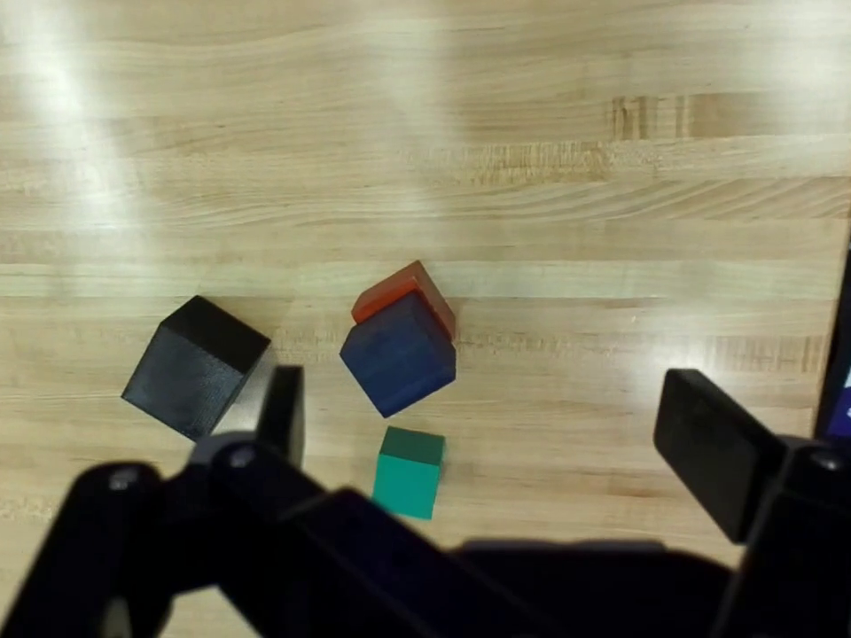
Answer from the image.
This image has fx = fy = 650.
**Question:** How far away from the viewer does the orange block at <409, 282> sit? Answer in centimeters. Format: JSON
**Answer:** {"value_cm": 41.7}

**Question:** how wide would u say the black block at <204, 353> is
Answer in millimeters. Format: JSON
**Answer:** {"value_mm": 66}

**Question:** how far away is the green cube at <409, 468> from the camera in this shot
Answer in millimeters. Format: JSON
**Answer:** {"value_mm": 458}

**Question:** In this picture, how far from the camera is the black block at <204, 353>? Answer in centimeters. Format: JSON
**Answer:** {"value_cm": 42.7}

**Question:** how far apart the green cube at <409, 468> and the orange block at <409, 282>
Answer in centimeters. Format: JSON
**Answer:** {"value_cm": 13.5}

